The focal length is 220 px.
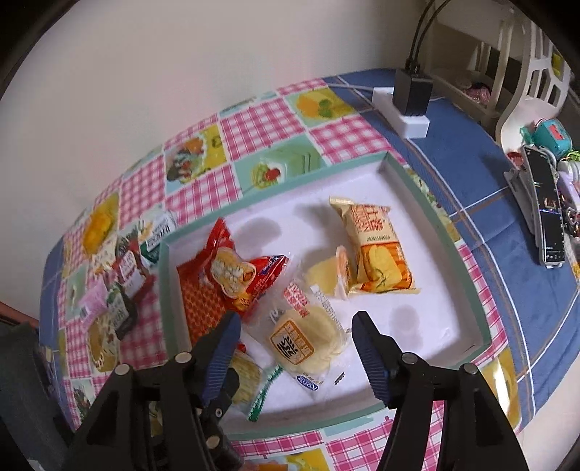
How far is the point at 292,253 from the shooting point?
9.02 inches

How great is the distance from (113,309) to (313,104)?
1.503 feet

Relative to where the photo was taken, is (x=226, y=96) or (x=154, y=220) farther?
(x=226, y=96)

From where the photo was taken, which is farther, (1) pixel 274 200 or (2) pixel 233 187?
(2) pixel 233 187

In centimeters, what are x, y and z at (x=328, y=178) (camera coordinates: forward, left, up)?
(24.1, -4.0, 8.8)

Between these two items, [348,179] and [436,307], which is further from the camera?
[348,179]

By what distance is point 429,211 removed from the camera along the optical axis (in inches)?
7.58

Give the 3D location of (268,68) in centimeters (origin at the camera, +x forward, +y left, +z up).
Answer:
(31.8, 4.9, 36.4)

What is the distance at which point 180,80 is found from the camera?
27.7 cm

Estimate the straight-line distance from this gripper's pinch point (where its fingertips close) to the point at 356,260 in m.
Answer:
0.081

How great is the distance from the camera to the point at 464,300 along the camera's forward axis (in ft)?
0.536

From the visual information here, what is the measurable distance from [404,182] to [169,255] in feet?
0.956

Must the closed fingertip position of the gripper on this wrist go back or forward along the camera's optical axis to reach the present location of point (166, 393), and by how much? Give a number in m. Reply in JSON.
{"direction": "back", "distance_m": 0.076}

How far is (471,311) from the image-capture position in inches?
6.13

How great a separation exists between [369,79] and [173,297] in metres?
0.537

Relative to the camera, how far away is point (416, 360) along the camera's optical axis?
0.228ft

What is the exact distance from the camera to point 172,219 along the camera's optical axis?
10.48 inches

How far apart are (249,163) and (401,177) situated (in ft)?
0.675

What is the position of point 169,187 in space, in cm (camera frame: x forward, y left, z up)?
(32.2, 20.9, 11.4)

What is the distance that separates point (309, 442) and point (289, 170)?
0.313 metres

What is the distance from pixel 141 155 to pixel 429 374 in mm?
559

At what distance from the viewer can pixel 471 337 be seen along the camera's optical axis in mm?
154

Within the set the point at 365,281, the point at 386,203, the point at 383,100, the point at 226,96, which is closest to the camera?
the point at 365,281

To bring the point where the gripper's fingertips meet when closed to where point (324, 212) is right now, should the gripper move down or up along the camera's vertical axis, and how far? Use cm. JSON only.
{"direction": "up", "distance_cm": 8.4}

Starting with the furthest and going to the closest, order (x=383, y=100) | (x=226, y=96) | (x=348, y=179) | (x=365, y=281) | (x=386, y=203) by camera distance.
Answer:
(x=226, y=96) → (x=383, y=100) → (x=348, y=179) → (x=386, y=203) → (x=365, y=281)

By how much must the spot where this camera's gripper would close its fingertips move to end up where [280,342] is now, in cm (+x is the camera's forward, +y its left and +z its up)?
(2.6, 1.1, -2.8)

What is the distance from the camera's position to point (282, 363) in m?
0.157
